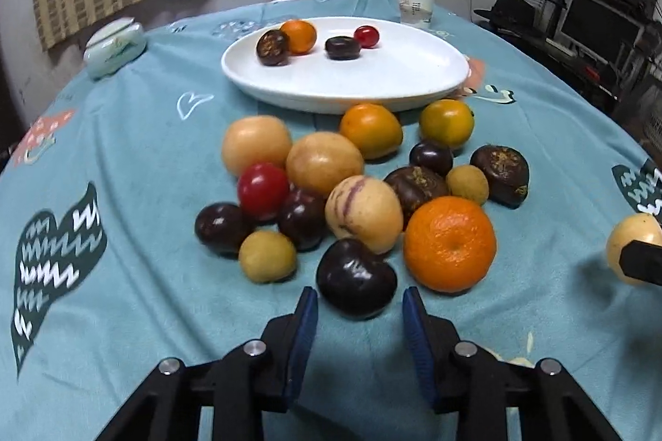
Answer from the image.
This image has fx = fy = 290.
<question>If someone dragged the white plate near <420, 81> to the dark plum, would that drag bring the object closer to the camera or farther from it?
A: farther B: closer</question>
<answer>B</answer>
<question>Is the dark plum narrower than 7 cm or not?
A: Yes B: No</question>
<answer>A</answer>
<question>With the wrist camera held in place, toward which side should the orange near <449, 244> be moved to centre it horizontally in the image?
A: right B: left</question>
<answer>B</answer>
<question>If a person carried the white plate near <420, 81> to the orange near <449, 244>, would they be moving it farther from the camera or closer to the camera?
A: farther B: closer</question>
<answer>B</answer>
<question>In the image, does the dark plum appear up or down from the white plate near <420, 81>?
A: down B: up</question>
<answer>A</answer>
